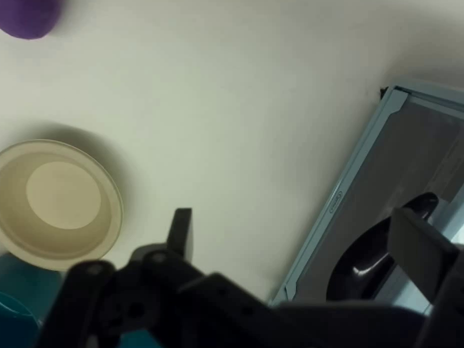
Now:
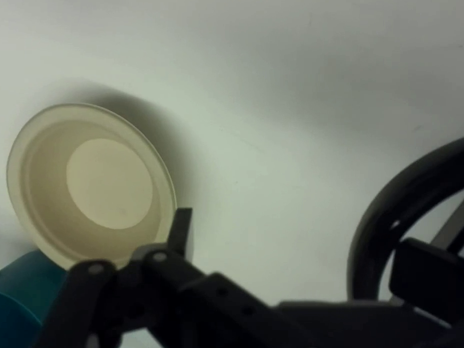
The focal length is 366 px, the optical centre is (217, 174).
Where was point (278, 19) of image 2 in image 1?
[180, 74]
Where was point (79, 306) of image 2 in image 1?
on the gripper
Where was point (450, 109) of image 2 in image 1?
[291, 127]
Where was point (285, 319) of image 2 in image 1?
on the gripper
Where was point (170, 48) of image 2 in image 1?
[105, 94]
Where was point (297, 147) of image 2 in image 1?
[202, 156]
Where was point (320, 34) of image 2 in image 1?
[209, 83]
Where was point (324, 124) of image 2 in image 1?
[217, 140]
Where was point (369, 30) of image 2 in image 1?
[238, 80]
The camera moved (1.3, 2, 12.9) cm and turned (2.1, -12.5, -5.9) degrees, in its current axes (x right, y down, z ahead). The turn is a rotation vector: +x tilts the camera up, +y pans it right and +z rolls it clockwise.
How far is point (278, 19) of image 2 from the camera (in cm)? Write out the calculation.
In image 1: (180, 74)
Lens distortion: small
With the camera's turn undone = (180, 74) rotated by (-2.1, 12.5, 5.9) degrees = (270, 89)
Parallax in y = 89 - 19 = 70 px
Pixels from centre = 89 - 174 = -85 px
Depth = (focal length × move down - pixels from centre × move ahead) / parallax = (366 × 2 - (-85) × 12.9) / 70 = (732 - (-1096.5)) / 70 = 1828.5 / 70 = 26.1 cm
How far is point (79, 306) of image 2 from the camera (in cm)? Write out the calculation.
In image 1: it moves with the camera, so can't triangulate
Depth by eye ≈ 9.3 cm
